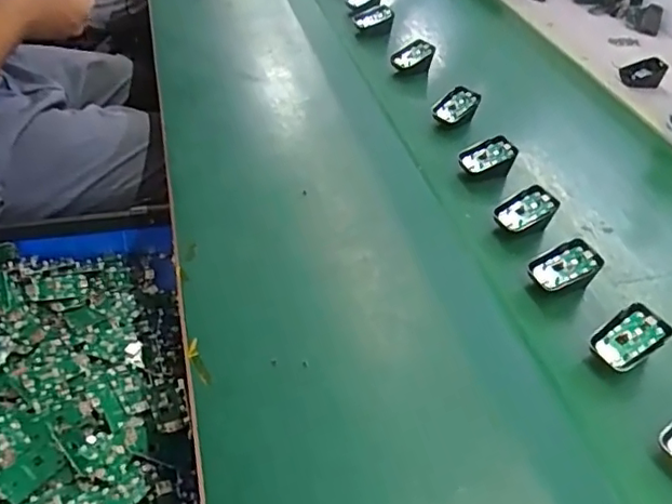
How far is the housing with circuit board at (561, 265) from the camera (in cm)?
62.2
